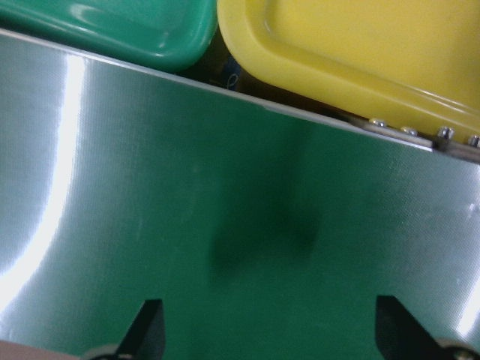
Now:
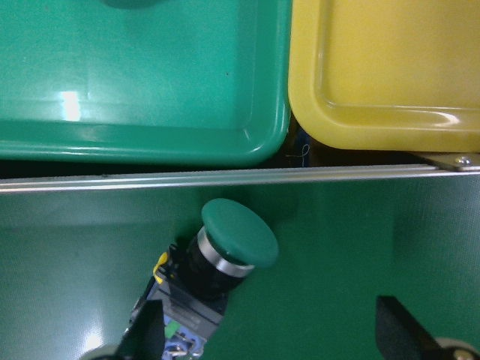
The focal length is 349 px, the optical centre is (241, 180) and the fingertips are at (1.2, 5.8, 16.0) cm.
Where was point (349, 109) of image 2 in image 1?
[286, 44]
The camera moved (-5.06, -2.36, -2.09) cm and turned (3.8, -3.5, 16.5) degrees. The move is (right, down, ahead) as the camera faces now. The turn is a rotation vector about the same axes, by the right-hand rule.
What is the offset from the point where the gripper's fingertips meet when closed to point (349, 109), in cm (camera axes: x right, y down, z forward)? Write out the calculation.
Same point in image 1: (286, 44)
Lens distortion: small
With the camera's turn undone = (286, 44) rotated by (-3.8, 3.5, -16.5) degrees = (270, 59)
Disparity in x = 270 - 349 = -79 px
Pixels from centre = 270 - 241 = 29 px
Depth = (focal length * move right - pixels from centre * move ahead) / disparity = (349 * (-5.06) - 29 * (-2.09)) / (-79) = (-1765.94 - (-60.61)) / (-79) = -1705.33 / (-79) = 21.6 cm
Right of the camera = (x - centre x) * depth / focal length = (349 - 241) * 21.6 / 349 = 6.7 cm
Down from the camera = (y - centre y) * depth / focal length = (109 - 180) * 21.6 / 349 = -4.4 cm
From the fingertips = (right, down, depth) - fingertips = (6.7, -4.4, 21.6) - (1.2, 5.8, 16.0) = (5.5, -10.2, 5.6) cm
Would closing now pinch that exact spot? no
